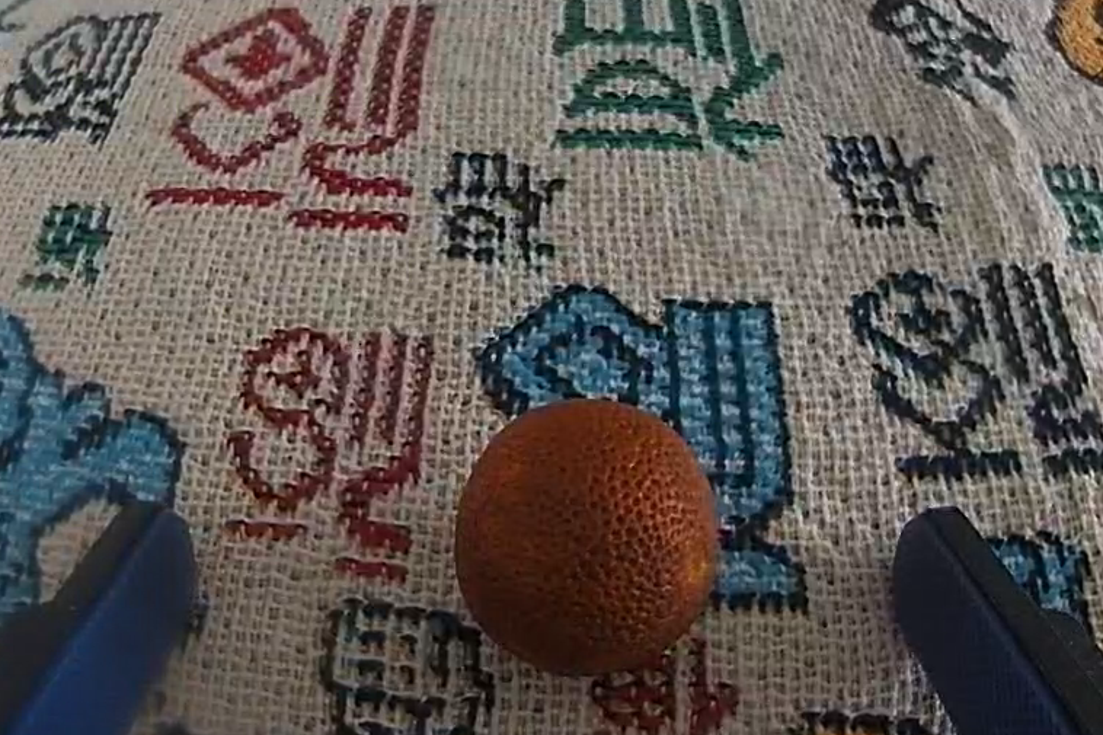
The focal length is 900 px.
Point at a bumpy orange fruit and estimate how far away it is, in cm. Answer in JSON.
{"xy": [584, 536], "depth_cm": 8.5}
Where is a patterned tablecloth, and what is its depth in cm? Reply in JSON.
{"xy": [694, 63], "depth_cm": 16.8}
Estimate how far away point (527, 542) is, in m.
0.086
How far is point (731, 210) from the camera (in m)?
0.146
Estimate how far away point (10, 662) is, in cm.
7.0
